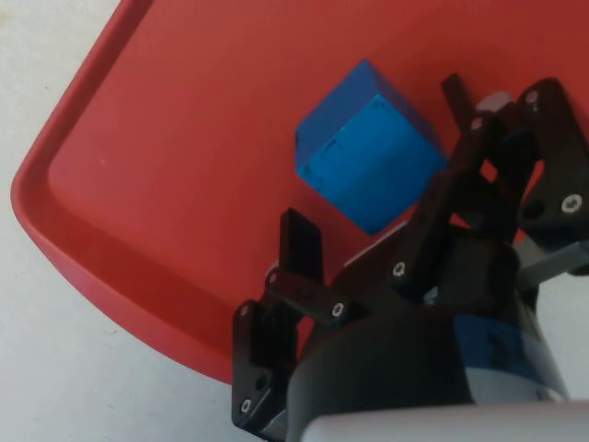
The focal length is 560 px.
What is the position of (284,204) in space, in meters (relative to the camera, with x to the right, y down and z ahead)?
(-0.006, -0.015, 0.311)

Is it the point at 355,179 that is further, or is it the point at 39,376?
the point at 39,376

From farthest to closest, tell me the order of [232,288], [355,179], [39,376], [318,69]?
[39,376]
[232,288]
[318,69]
[355,179]

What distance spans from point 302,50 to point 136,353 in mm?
234

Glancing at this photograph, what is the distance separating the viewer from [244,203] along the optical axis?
1.019 ft

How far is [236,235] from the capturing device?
32.2 centimetres

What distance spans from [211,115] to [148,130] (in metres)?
0.034

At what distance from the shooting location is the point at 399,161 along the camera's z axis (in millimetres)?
241

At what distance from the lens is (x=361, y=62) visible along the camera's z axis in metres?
0.261

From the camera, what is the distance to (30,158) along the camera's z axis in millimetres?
290

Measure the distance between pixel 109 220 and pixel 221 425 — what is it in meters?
0.197

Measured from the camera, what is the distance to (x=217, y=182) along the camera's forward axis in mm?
303

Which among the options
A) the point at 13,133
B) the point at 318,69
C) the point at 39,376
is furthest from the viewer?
the point at 39,376

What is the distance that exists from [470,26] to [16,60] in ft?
0.706

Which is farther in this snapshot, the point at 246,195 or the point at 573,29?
the point at 246,195

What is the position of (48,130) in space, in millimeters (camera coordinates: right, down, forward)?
(-124, -50, 283)

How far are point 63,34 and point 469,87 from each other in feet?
0.638

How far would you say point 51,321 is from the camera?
365mm

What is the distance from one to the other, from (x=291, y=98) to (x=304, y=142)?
0.029 metres

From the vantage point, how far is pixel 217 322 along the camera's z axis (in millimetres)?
341

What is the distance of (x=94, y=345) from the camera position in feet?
1.238

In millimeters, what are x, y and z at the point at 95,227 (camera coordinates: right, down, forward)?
(-114, -2, 318)

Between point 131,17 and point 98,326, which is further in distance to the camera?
point 98,326
